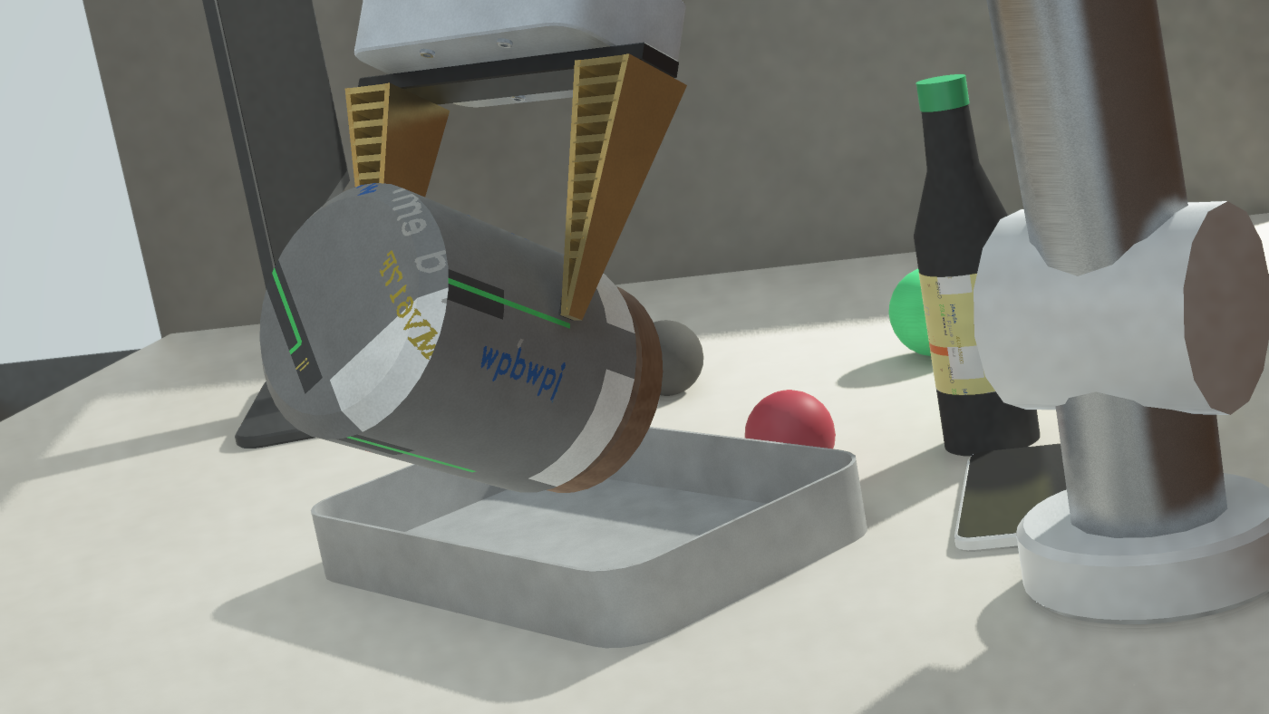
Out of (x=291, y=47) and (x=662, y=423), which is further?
(x=291, y=47)

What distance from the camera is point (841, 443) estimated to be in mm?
1379

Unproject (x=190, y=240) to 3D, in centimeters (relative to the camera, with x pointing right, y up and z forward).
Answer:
(-45.7, 12.0, 216.5)

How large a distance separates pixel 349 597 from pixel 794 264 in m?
0.827

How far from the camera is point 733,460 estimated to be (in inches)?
50.57

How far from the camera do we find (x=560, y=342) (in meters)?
0.644

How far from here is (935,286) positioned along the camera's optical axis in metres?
1.283

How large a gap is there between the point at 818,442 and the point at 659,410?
26.8 cm

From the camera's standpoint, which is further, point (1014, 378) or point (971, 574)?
point (971, 574)

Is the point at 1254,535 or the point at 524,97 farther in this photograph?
the point at 1254,535

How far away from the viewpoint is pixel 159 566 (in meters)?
1.380

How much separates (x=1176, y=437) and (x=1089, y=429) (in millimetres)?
40

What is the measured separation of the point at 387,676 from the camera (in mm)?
1109

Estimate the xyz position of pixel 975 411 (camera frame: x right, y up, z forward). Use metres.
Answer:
(0.210, -0.034, 1.292)

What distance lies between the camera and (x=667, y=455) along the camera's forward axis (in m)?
1.331

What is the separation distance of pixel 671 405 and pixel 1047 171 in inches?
24.00

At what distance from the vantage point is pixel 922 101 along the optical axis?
50.01 inches
